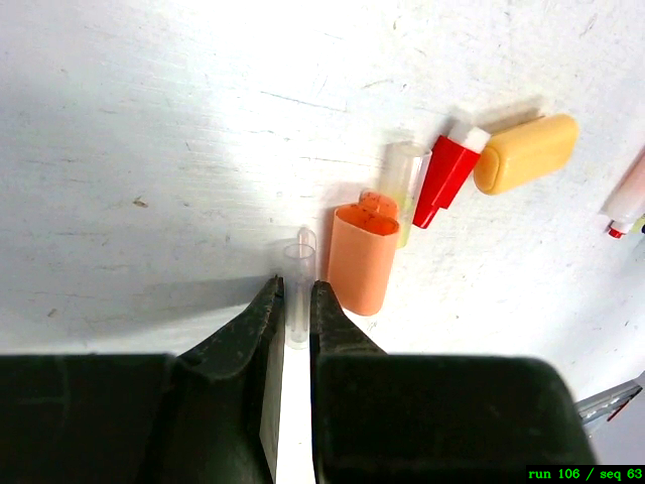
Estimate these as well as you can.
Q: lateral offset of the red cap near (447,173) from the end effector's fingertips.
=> Best guess: 5.3 centimetres right.
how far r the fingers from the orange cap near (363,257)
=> Approximately 2.9 centimetres.
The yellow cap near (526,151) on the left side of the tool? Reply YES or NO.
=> NO
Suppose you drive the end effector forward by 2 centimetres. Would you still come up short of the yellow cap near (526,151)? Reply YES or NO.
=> YES
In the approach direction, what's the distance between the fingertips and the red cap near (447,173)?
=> The red cap near (447,173): 2.9 centimetres.
